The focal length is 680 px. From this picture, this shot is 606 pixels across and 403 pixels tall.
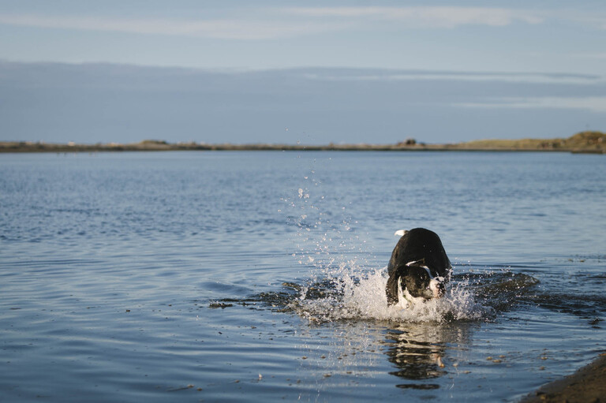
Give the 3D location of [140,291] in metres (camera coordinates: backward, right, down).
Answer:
(-15.04, -3.63, 2.00)

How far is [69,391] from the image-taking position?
8.53 metres

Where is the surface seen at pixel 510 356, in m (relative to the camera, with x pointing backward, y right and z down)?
(-9.81, 3.01, 2.26)

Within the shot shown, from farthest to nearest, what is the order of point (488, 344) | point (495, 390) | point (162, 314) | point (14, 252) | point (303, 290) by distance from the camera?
point (14, 252) > point (303, 290) > point (162, 314) > point (488, 344) > point (495, 390)

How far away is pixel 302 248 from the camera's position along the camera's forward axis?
869 inches

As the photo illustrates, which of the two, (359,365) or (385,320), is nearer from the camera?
(359,365)

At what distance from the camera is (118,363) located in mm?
9648

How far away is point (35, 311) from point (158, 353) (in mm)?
4086

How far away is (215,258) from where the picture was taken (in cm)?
1998

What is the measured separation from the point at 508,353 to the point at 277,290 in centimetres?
631

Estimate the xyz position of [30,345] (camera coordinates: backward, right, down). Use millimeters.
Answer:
(-10633, -4290, 2260)

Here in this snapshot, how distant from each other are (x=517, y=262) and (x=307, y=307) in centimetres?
810

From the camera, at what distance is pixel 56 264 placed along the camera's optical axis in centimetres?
1859

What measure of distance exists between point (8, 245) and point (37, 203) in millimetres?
18069

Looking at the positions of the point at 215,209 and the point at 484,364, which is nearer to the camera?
the point at 484,364

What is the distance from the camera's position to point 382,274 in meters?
17.4

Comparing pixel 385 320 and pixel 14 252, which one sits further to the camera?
pixel 14 252

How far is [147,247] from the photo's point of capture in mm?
22359

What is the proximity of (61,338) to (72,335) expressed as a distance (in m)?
0.23

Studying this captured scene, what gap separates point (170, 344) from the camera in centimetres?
1069

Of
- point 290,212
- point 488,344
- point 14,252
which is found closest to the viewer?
point 488,344

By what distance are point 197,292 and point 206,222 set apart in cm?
1539

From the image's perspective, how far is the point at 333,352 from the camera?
33.9 feet
